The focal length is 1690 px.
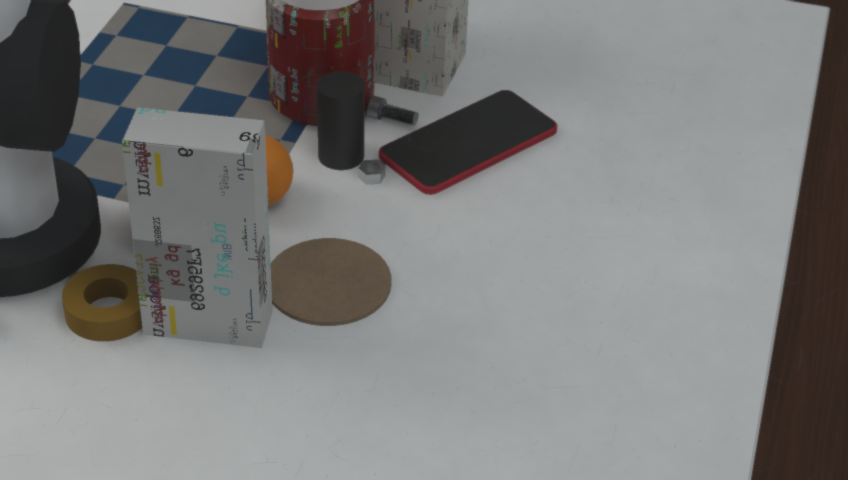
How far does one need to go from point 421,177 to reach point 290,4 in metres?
0.172

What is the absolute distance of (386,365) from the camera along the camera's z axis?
3.932ft

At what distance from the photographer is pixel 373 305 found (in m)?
1.240

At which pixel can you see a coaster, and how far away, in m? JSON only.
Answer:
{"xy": [329, 282], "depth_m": 1.258}

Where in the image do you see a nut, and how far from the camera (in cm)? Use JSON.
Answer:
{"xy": [371, 172], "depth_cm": 135.0}

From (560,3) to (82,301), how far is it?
1.894 feet

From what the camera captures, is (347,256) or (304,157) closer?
(347,256)

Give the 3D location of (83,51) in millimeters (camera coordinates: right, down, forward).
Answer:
(-299, -166, 1485)

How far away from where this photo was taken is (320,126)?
1350mm

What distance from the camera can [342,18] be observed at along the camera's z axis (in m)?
1.341

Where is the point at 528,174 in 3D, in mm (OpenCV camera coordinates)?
(85, -53, 1370)

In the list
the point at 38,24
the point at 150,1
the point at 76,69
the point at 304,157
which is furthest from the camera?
the point at 150,1

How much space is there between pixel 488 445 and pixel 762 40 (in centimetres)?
56.6

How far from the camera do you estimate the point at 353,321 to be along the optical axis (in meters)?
1.231

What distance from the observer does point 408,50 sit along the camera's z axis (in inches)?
56.23

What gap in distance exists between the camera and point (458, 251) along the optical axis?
1.295m

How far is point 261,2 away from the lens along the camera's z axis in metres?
1.554

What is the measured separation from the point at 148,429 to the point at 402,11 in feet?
1.458

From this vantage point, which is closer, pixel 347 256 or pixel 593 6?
pixel 347 256
